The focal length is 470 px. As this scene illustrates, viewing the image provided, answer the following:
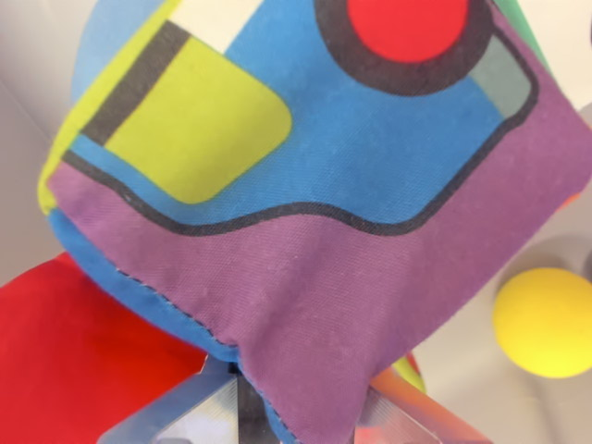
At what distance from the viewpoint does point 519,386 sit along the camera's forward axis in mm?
315

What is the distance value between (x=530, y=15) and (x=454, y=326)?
193 mm

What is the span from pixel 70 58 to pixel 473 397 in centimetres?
32.6

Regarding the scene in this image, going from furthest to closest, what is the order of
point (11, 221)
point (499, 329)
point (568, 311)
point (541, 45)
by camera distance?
1. point (499, 329)
2. point (568, 311)
3. point (11, 221)
4. point (541, 45)

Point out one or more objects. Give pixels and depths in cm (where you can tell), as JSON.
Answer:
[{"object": "soft fabric cube", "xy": [314, 213]}, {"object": "yellow ball", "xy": [544, 321], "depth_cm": 25.3}]

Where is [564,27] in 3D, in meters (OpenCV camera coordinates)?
(0.100, -0.075, 0.180)

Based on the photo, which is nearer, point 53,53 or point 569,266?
point 53,53

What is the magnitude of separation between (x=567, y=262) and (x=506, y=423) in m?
0.118

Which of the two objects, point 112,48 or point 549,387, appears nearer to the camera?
point 112,48

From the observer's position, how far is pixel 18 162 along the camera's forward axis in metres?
0.236

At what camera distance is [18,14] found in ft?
0.830

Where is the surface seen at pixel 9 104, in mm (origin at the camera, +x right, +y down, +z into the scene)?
(-159, -65, 255)

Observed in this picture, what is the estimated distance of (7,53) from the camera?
258 millimetres

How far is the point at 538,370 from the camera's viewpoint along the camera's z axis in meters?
0.264

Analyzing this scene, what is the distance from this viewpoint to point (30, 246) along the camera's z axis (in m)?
0.211

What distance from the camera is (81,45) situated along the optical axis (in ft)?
0.842

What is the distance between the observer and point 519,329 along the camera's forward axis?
261 mm

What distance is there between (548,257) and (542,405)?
0.334ft
